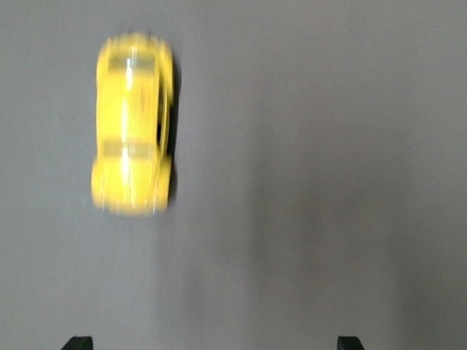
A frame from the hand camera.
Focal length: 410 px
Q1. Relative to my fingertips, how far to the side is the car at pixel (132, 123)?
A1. Left: 0.052 m.

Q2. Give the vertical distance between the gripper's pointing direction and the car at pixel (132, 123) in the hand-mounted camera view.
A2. Up: 0.092 m.

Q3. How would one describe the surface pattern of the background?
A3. The background is a mostly plain grey surface with soft, darker shadowy patches.

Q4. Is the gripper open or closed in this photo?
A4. The gripper appears to be open, as its two dark fingertips are widely separated at the bottom edge.

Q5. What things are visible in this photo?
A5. A yellow toy car, a grey surface and two dark gripper fingertips are visible.

